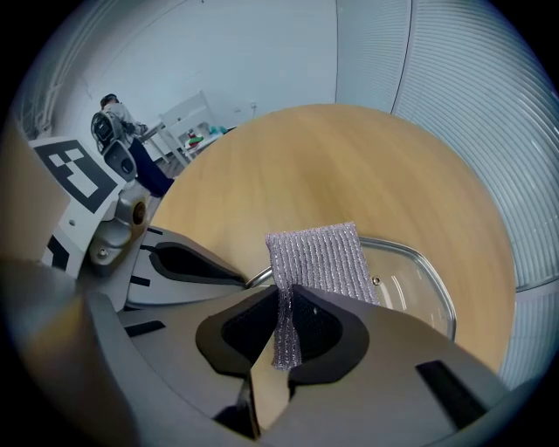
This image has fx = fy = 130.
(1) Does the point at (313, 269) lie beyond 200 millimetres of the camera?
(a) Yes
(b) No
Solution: b
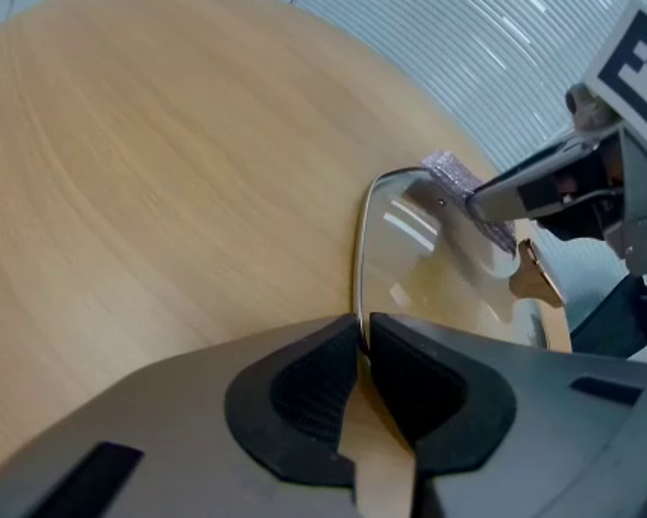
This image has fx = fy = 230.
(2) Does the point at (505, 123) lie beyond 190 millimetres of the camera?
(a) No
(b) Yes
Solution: b
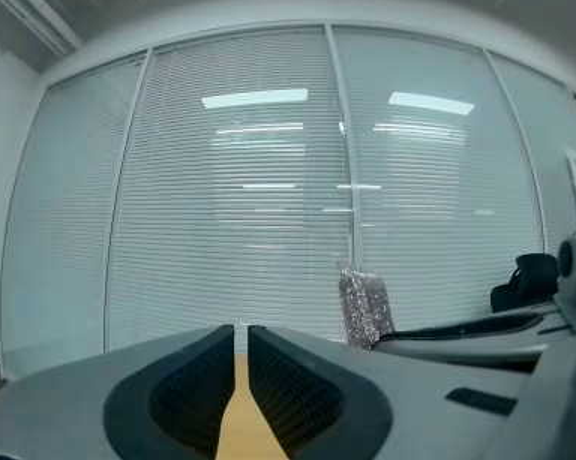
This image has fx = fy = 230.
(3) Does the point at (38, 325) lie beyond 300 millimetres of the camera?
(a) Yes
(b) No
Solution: a
